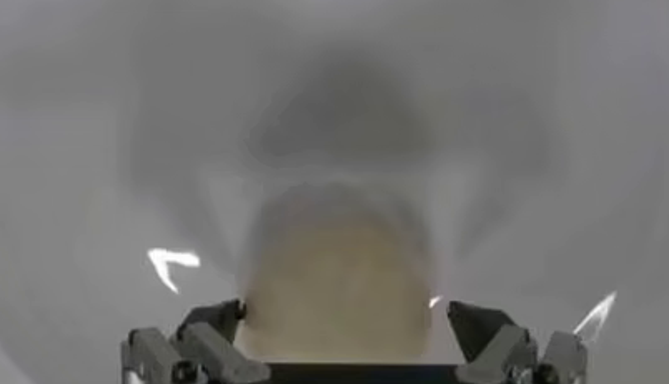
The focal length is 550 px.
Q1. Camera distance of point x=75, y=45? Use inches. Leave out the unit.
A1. 9.1

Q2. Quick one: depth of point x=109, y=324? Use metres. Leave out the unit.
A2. 0.245

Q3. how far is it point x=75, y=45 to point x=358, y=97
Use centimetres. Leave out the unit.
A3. 12.6

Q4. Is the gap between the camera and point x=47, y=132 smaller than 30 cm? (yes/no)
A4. Yes.

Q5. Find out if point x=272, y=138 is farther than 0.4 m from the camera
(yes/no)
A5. No.

